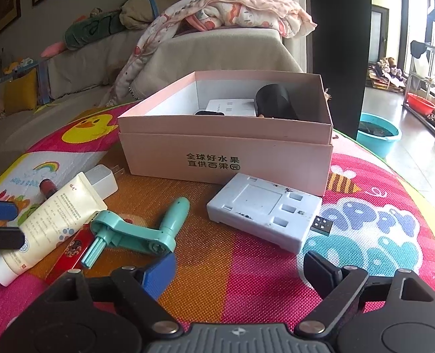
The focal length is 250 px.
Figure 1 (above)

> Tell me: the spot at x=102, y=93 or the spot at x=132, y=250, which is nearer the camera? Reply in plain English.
Of the spot at x=102, y=93 and the spot at x=132, y=250, nearest the camera position is the spot at x=132, y=250.
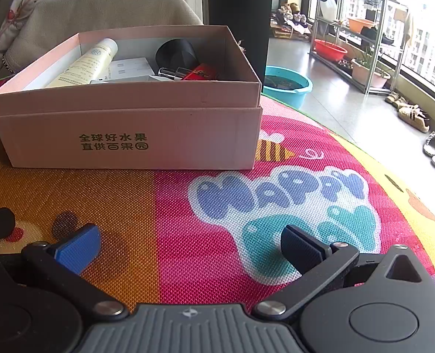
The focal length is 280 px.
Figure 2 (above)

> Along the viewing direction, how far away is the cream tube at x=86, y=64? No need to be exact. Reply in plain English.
The camera depth at the cream tube at x=86, y=64 is 10 in.
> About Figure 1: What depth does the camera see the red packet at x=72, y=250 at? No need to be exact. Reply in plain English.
The red packet at x=72, y=250 lies at roughly 6 in from the camera.
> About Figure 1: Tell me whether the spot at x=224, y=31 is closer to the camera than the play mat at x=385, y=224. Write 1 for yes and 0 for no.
0
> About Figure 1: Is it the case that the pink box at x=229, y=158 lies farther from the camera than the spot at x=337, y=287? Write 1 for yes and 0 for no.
1
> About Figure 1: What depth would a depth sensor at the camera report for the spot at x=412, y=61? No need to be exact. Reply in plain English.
The distance from the camera to the spot at x=412, y=61 is 66 in.
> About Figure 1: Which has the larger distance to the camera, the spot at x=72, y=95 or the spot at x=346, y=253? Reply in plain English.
Between the spot at x=72, y=95 and the spot at x=346, y=253, the one lying at greater depth is the spot at x=72, y=95.
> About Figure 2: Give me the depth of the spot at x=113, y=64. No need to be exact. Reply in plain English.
The depth of the spot at x=113, y=64 is 12 in.
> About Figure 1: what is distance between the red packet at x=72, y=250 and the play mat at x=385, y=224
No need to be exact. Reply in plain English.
The real-world distance between the red packet at x=72, y=250 and the play mat at x=385, y=224 is approximately 10 in.
